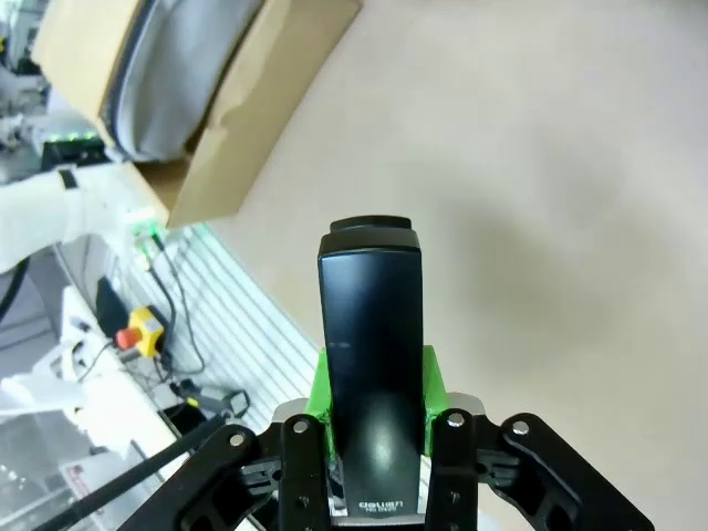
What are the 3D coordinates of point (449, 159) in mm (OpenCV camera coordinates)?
(70, -82, 279)

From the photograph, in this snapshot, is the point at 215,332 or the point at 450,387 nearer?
the point at 450,387

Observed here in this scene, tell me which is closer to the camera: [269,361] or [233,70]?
[233,70]

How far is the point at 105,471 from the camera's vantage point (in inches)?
31.43

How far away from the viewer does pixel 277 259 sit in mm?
384

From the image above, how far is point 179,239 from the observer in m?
0.67

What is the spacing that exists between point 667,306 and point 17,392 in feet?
3.06

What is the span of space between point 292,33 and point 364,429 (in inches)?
10.28

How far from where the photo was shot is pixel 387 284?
10.6 cm

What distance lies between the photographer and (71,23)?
0.33 meters

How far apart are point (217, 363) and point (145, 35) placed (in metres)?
0.58

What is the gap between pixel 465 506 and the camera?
74 millimetres

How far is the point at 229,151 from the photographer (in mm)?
308

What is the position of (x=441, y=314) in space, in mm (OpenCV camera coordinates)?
(70, 33, 313)

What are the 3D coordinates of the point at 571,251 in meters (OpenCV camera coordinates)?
(0.150, -0.015, 0.250)

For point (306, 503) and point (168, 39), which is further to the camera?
point (168, 39)

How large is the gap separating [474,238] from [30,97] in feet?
7.70

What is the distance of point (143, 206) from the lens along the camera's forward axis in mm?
602

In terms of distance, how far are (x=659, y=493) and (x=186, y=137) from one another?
55.6 cm

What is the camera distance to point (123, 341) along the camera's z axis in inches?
27.27

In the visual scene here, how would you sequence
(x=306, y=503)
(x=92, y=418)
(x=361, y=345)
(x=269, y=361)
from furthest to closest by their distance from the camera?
1. (x=92, y=418)
2. (x=269, y=361)
3. (x=361, y=345)
4. (x=306, y=503)

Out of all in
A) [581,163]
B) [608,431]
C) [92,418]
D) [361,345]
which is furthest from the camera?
[92,418]

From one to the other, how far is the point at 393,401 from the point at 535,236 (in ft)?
0.65
